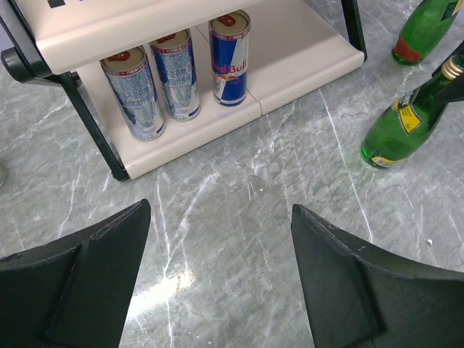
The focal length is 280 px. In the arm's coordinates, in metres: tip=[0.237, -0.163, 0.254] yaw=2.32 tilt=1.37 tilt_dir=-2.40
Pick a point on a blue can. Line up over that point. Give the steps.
Blue can: at (229, 30)
Where the gripper would land: (218, 278)
Gap right in the picture ≈ 0.003 m
Gap up in the picture ≈ 0.259 m
Picture right, in the arm's axes = (cos(yaw), sin(yaw)) = (cos(2.32), sin(2.32)) = (-0.681, 0.732)
Picture up, in the arm's axes = (-sin(yaw), cos(yaw)) = (-0.732, -0.681)
Move = gap right * picture right + gap up * picture up = 0.003 * (-0.681, 0.732) + 0.259 * (-0.732, -0.681) = (-0.192, -0.174) m
New position = tip + move = (0.237, -0.163) + (-0.192, -0.174) = (0.045, -0.337) m
Distance to move = sqrt((-0.192)^2 + (-0.174)^2) = 0.259 m
Lined up already (within 0.02 m)? 0.259 >= 0.02, so no
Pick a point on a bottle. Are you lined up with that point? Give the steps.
Bottle: at (407, 123)
Where the gripper would land: (218, 278)
Gap right in the picture ≈ 0.229 m
Gap up in the picture ≈ 0.171 m
Picture right, in the arm's axes = (cos(yaw), sin(yaw)) = (cos(2.32), sin(2.32)) = (-0.681, 0.732)
Picture up, in the arm's axes = (-sin(yaw), cos(yaw)) = (-0.732, -0.681)
Move = gap right * picture right + gap up * picture up = 0.229 * (-0.681, 0.732) + 0.171 * (-0.732, -0.681) = (-0.281, 0.051) m
New position = tip + move = (0.237, -0.163) + (-0.281, 0.051) = (-0.044, -0.112) m
Distance to move = sqrt((-0.281)^2 + 0.051^2) = 0.286 m
Lined up (within 0.02 m)? 0.286 >= 0.02, so no
